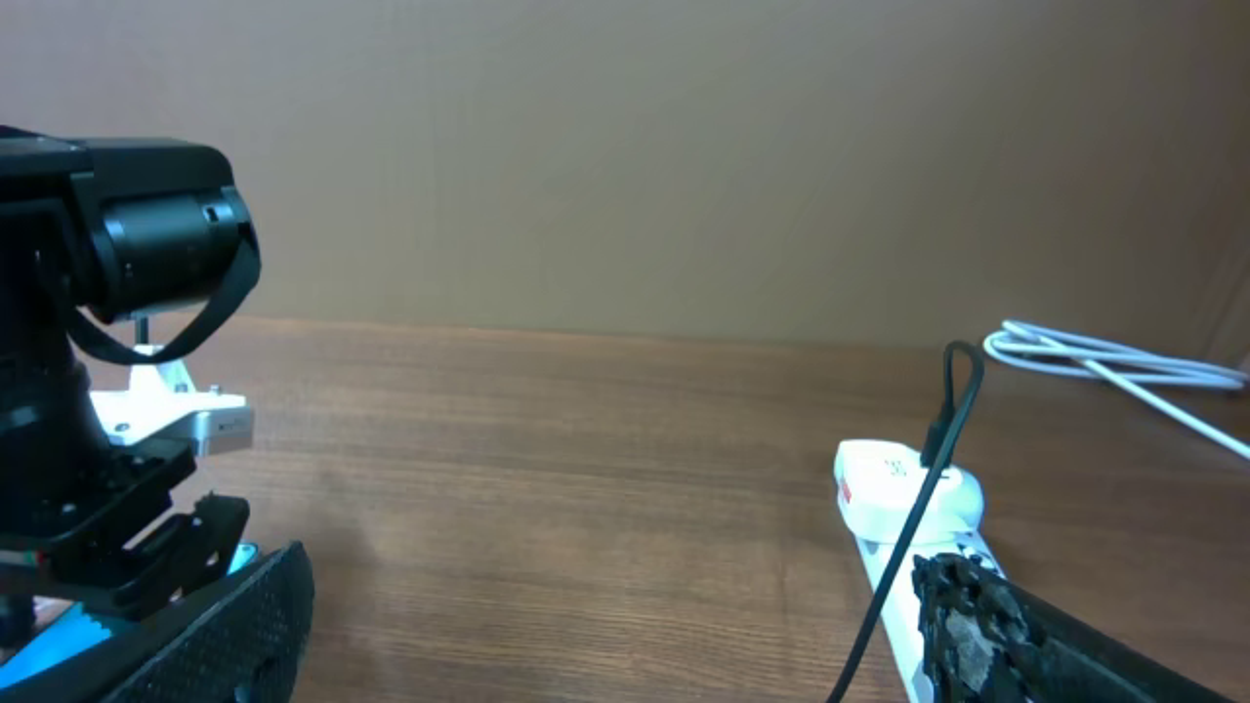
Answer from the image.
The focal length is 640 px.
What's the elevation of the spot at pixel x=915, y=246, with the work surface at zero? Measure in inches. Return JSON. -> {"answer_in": 4.1}
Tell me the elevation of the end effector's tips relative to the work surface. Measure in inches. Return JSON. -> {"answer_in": 7.4}
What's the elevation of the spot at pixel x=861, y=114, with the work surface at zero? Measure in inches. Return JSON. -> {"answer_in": 8.6}
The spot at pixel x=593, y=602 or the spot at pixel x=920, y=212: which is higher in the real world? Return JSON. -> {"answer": "spot at pixel x=920, y=212"}
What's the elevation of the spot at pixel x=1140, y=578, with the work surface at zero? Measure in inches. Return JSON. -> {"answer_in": 0.0}
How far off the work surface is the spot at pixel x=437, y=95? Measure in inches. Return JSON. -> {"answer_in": 8.8}
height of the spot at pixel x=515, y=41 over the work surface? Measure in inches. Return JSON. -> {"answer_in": 10.5}
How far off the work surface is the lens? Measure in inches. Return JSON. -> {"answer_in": 10.2}
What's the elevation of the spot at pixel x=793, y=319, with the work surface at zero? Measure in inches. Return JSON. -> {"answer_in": 1.0}
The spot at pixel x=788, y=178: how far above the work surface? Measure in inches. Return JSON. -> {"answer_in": 6.4}
